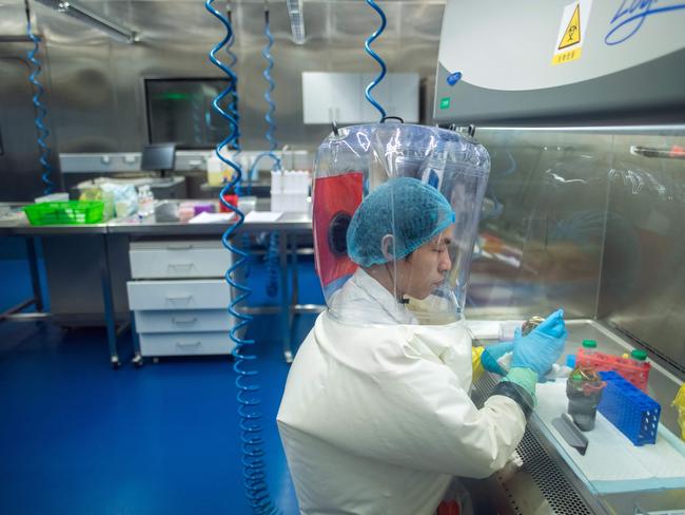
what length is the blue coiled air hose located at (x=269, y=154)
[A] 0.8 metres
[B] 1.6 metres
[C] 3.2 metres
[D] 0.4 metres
[B] 1.6 metres
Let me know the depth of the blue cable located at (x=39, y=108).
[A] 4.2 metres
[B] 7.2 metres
[A] 4.2 metres
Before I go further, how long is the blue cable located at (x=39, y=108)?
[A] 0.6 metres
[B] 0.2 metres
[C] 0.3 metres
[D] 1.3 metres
[D] 1.3 metres
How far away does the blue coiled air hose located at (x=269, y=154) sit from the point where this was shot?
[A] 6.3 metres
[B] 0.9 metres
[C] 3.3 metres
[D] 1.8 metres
[C] 3.3 metres
